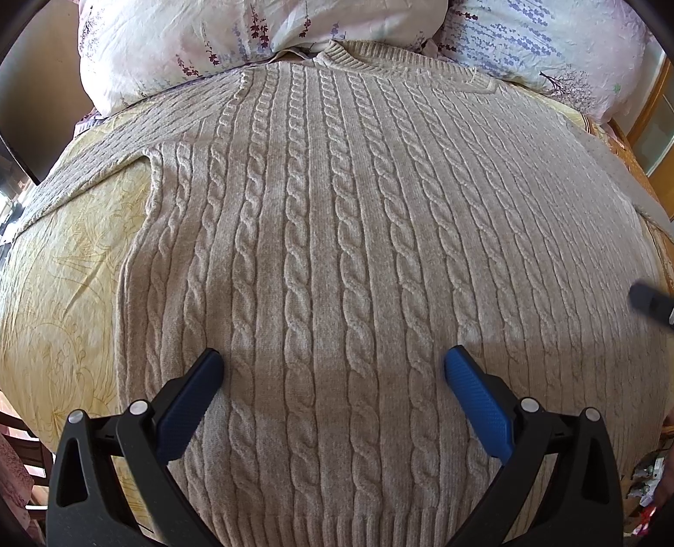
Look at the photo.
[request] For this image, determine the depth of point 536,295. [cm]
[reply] 12.5 centimeters
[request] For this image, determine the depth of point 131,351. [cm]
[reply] 10.5 centimeters
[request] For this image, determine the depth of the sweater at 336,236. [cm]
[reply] 14.0 centimeters
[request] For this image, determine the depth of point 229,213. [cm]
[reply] 14.8 centimeters
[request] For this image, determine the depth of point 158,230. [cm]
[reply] 13.7 centimeters
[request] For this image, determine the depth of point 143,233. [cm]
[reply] 13.4 centimeters
